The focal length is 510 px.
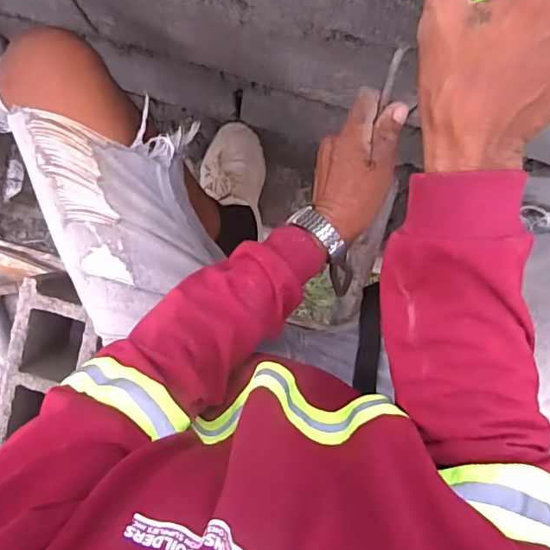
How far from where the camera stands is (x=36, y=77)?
0.469 meters

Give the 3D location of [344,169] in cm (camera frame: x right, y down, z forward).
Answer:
(6.2, -9.4, 48.4)

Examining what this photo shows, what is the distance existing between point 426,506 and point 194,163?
0.775 meters

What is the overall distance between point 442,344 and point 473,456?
0.078 metres

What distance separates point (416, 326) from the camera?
366mm

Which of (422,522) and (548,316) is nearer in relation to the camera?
(422,522)

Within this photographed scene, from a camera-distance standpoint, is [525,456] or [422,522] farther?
[525,456]

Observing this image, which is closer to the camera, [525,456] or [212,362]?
[525,456]

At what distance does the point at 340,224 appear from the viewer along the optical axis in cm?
49.1

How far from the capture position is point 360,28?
479 mm

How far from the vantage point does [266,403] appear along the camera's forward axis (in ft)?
1.202

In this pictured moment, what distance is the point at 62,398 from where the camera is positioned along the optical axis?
328 mm

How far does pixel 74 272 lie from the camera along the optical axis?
523 mm

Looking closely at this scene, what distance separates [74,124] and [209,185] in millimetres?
427

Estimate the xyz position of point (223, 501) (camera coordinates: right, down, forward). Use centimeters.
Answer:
(-2.7, 11.8, 25.1)

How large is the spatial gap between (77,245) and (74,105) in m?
0.133

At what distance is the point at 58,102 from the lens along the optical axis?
0.478 metres

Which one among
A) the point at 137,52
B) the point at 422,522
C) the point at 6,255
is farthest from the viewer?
the point at 6,255

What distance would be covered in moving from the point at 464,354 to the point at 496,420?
49 mm

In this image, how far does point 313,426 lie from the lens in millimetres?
398

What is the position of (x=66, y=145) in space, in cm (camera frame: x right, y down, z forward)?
(-20.5, -12.5, 48.7)

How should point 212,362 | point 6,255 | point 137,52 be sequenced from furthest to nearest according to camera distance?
point 6,255
point 137,52
point 212,362

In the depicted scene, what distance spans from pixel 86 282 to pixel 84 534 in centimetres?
34.6
